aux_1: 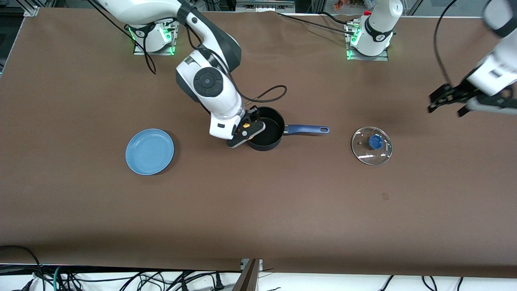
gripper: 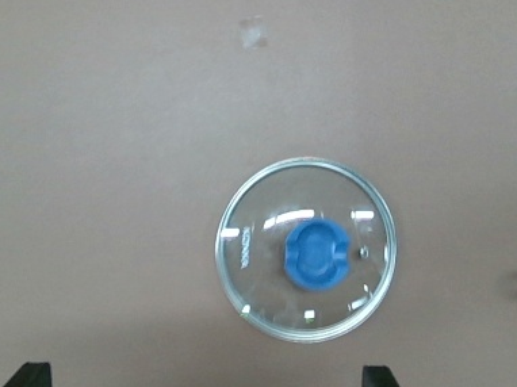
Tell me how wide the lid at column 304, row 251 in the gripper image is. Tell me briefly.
About 172 millimeters.
